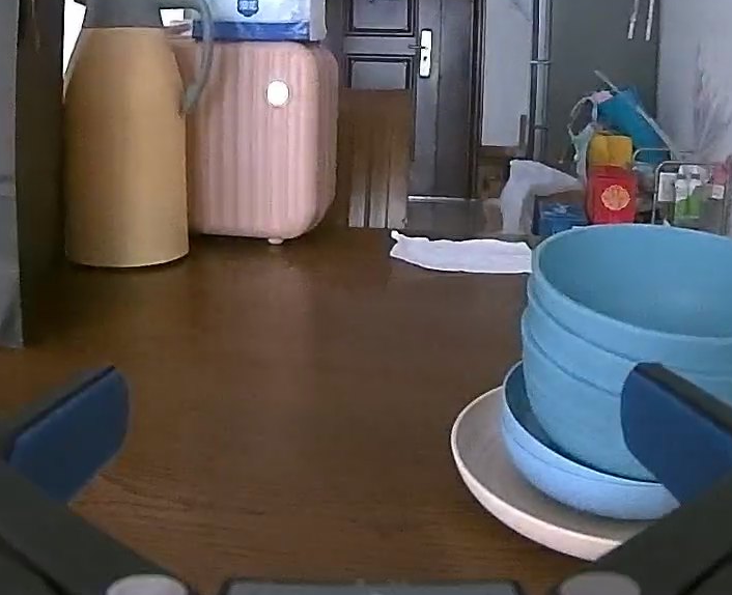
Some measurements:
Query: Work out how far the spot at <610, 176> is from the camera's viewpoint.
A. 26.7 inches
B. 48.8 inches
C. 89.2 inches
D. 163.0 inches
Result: C. 89.2 inches
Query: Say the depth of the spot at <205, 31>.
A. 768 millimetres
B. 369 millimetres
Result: A. 768 millimetres
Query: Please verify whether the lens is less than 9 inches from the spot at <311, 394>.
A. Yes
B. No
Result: B. No
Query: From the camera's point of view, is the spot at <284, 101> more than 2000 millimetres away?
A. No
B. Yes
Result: A. No
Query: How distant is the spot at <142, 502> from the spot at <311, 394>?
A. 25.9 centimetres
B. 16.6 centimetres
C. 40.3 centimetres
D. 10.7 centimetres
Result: B. 16.6 centimetres
